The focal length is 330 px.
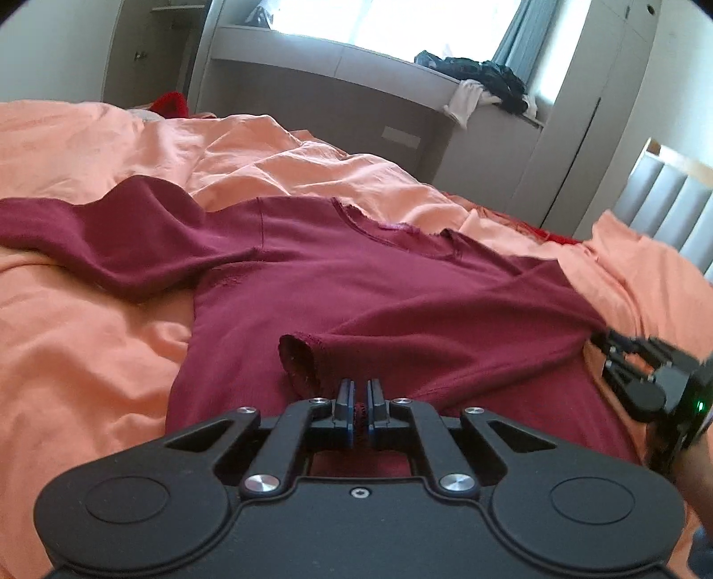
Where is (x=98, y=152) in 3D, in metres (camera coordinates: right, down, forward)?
(-0.444, -0.260, 0.376)

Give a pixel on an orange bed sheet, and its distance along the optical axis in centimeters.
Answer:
[80, 321], 14.5 centimeters

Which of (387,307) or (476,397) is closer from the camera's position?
(476,397)

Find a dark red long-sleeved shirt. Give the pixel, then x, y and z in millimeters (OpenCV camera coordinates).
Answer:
(339,276), at (-23, -28, 302)

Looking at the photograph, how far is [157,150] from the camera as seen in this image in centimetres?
45.9

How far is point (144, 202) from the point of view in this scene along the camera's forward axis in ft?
0.814

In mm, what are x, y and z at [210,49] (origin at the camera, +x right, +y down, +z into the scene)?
(-788, -1322, 1180)

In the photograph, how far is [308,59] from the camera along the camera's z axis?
4.296 feet

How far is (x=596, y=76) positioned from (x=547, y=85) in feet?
1.097

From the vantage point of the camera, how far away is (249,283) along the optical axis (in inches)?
10.39

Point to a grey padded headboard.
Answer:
(669, 209)

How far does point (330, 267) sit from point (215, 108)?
6.148 ft

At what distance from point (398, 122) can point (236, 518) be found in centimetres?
227.8

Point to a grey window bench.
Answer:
(357, 76)

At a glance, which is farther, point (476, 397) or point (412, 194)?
point (412, 194)

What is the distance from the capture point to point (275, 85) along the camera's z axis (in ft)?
5.753

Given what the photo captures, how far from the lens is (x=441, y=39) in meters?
1.738

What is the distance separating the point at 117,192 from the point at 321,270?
22.3cm

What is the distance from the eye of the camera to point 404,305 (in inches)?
9.72

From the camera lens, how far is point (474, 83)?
132.9cm
